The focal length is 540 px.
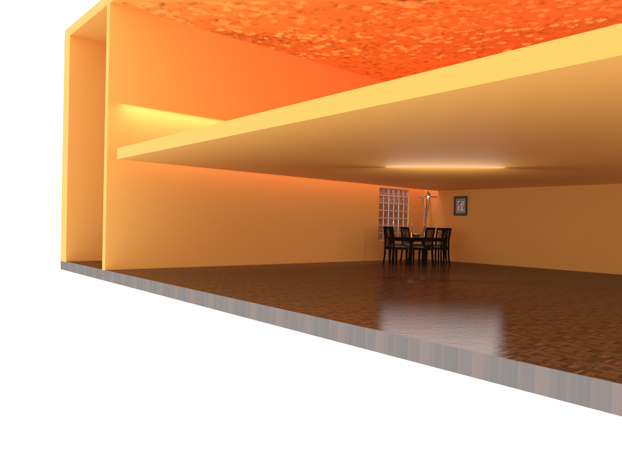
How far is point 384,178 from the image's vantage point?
10322 millimetres

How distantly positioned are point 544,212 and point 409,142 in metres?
6.63

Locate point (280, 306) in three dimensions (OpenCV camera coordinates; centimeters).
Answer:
(-30, 70, 519)

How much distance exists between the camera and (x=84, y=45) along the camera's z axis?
1013 centimetres

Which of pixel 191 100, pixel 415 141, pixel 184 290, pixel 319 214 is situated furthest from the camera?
pixel 319 214

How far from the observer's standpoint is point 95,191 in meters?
10.3

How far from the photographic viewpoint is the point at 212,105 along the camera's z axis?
31.7ft

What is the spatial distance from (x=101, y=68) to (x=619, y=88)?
9396 millimetres

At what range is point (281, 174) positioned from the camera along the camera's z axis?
9965mm

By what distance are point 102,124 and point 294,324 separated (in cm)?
735

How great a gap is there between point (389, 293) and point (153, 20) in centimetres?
607

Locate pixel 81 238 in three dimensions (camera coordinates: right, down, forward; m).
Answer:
(-4.35, 0.10, 10.18)

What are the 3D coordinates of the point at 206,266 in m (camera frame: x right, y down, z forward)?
(-1.87, 0.59, 9.66)

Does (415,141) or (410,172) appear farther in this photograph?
(410,172)

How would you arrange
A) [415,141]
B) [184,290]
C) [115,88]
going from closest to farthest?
[415,141] → [184,290] → [115,88]

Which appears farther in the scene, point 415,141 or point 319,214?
point 319,214

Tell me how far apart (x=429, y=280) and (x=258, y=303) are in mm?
3583

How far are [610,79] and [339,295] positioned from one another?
3569 millimetres

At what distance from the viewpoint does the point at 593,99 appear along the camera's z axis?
3774mm

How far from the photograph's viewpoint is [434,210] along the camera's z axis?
528 inches

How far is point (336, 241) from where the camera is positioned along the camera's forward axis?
38.4 ft

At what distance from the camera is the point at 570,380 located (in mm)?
2994

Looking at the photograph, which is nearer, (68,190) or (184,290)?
(184,290)
